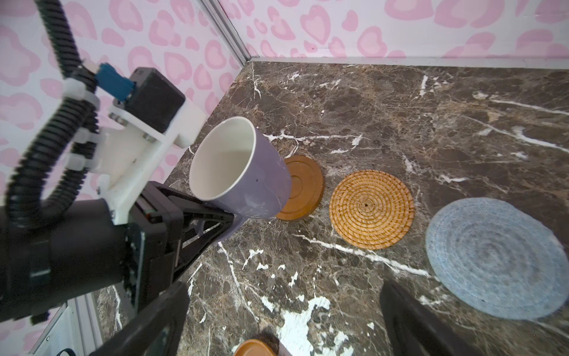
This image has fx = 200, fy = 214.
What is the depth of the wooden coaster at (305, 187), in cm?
32.2
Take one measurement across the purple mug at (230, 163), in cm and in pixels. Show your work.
True size: about 10.6 cm
Opposite edges: (212, 128), (259, 217)
Size in the image = sqrt((259 - 212)^2 + (217 - 128)^2) = 101 px
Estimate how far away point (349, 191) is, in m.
0.296
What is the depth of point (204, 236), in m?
0.197
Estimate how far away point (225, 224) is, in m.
0.212
